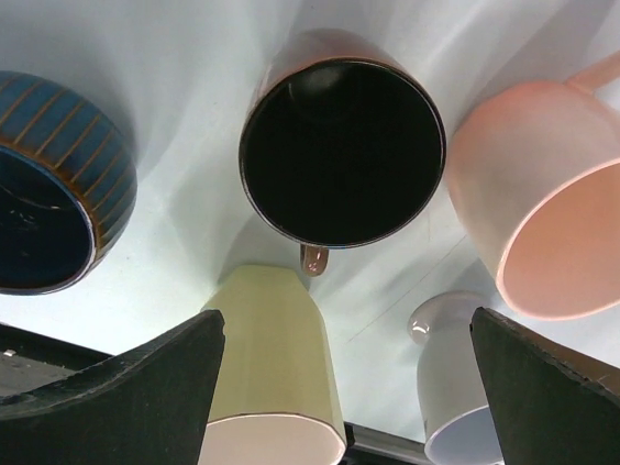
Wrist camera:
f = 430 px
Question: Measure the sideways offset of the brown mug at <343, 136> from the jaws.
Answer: left 0.002 meters

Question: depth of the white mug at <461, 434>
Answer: approx. 0.288 meters

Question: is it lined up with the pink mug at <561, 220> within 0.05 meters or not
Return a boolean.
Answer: false

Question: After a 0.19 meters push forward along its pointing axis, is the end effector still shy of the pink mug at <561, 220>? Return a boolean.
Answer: false

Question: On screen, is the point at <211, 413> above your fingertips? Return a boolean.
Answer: false

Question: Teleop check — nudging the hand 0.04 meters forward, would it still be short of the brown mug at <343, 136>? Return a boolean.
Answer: true

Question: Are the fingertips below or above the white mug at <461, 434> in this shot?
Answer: above

